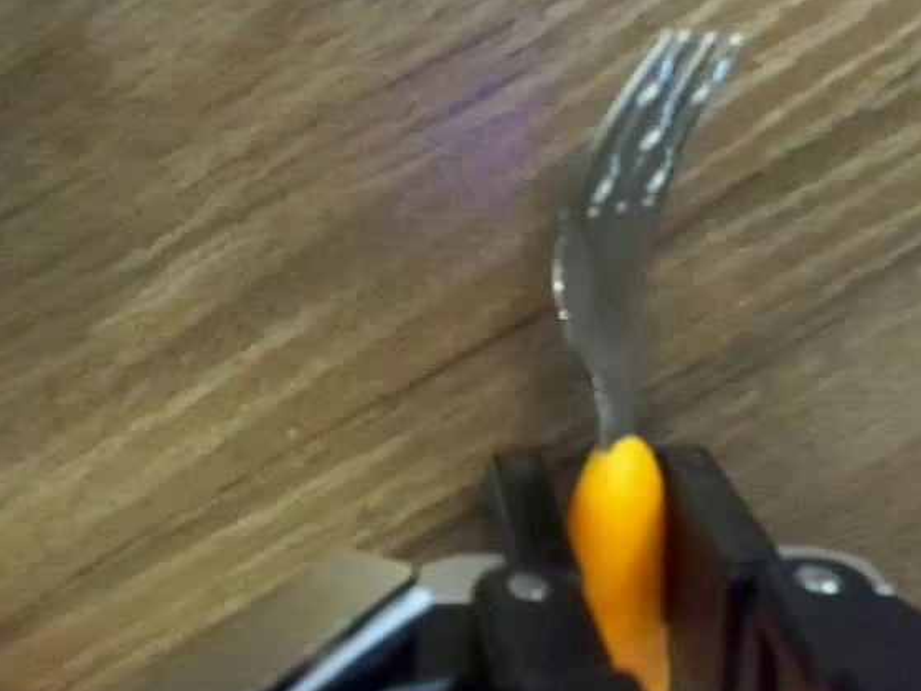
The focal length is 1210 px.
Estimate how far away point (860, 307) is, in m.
0.18
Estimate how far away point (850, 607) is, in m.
0.12
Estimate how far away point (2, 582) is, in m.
0.19
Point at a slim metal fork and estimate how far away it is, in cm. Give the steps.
Position in the image: (611, 220)
Opposite edges: (586, 370), (677, 32)
Apparent span = √((677 - 586)² + (370 - 32)²) = 350 px
Physical span ≈ 4.7 cm
Depth = focal length × physical span / apparent span = 1210 × 4.7 / 350 = 16.2 cm
